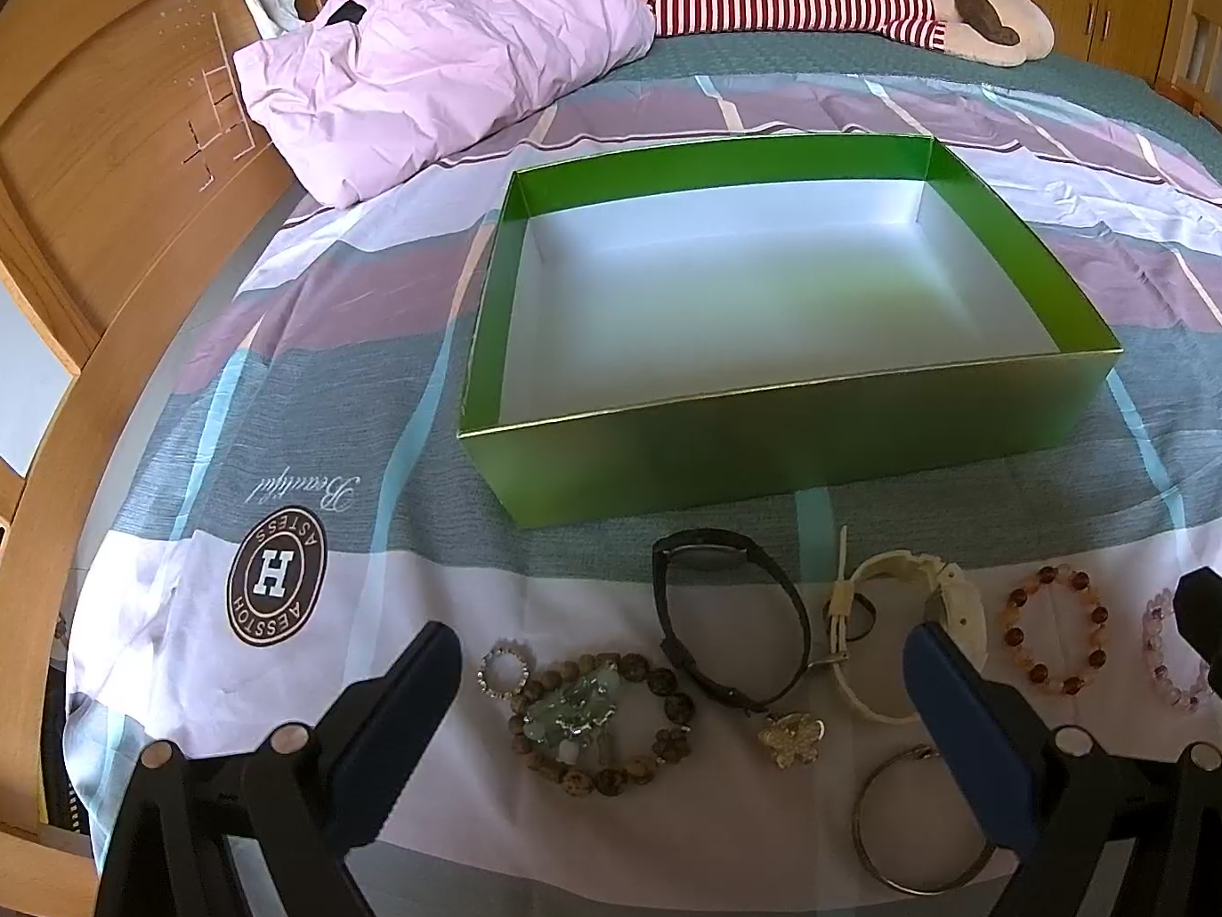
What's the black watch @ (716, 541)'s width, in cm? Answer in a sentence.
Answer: The black watch @ (716, 541) measures 6 centimetres across.
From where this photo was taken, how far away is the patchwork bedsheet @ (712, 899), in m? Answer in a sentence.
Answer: The estimated depth of the patchwork bedsheet @ (712, 899) from the camera is 0.15 metres.
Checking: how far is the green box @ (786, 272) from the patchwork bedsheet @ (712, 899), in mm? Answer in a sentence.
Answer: The green box @ (786, 272) and the patchwork bedsheet @ (712, 899) sit about 326 millimetres from each other.
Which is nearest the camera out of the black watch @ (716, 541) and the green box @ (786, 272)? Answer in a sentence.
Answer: In this photo, of the black watch @ (716, 541) and the green box @ (786, 272), the one closer to the camera is the black watch.
